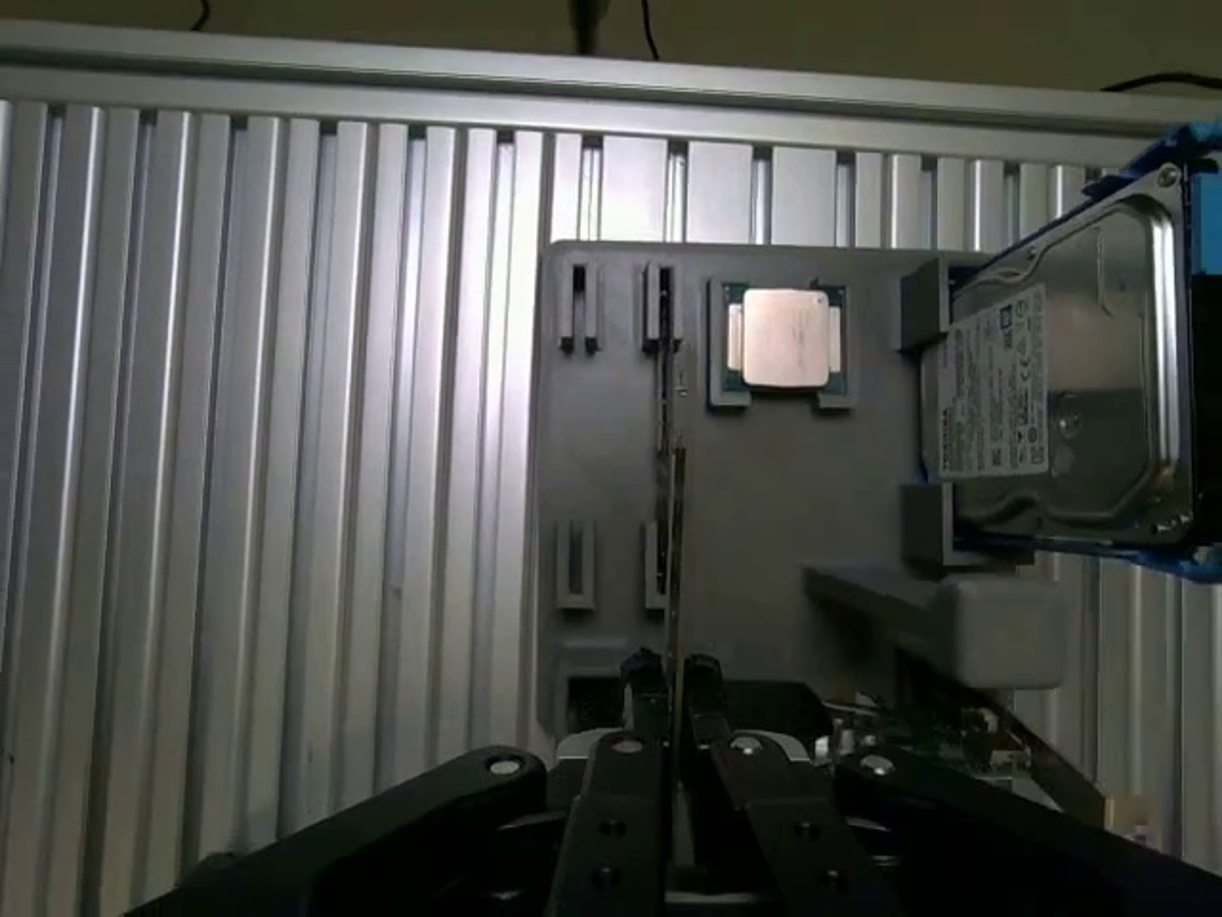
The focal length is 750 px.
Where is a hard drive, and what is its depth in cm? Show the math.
Pixel: (1058, 377)
Opposite edges: (1049, 227), (1064, 540)
Size in pixels = √((1064 - 1049)² + (540 - 227)²) = 313 px
Real size ≈ 10.1 cm
Depth = focal length · real size / size in pixels = 750 · 10.1 / 313 = 24.2 cm
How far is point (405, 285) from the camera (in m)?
0.34
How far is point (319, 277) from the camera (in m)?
0.34
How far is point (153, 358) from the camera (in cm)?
32.8
